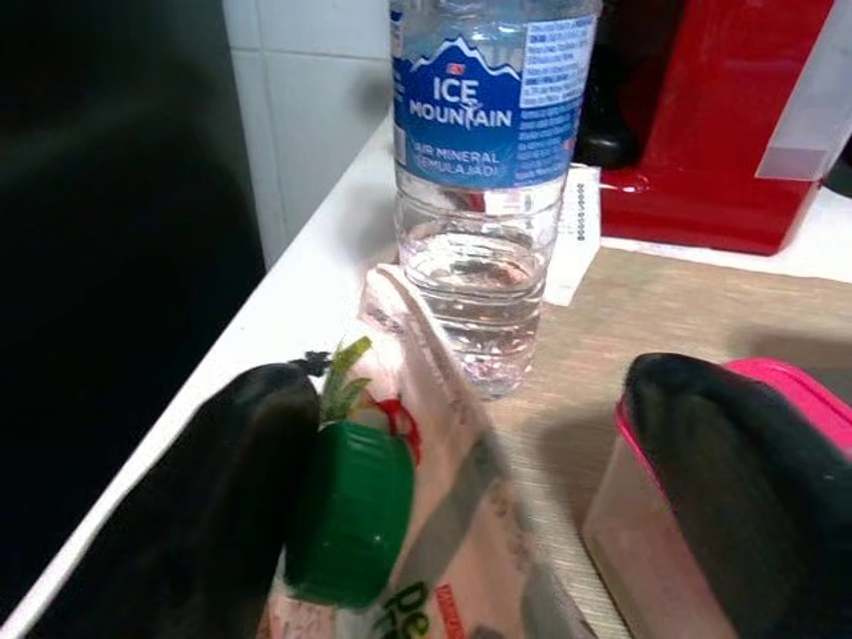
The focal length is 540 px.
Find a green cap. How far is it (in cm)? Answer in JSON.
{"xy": [341, 549], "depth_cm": 8.2}
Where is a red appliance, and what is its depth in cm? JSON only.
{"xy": [723, 103], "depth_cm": 28.6}
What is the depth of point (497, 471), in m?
0.09
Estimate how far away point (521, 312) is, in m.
0.19
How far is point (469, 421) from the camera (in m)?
0.09
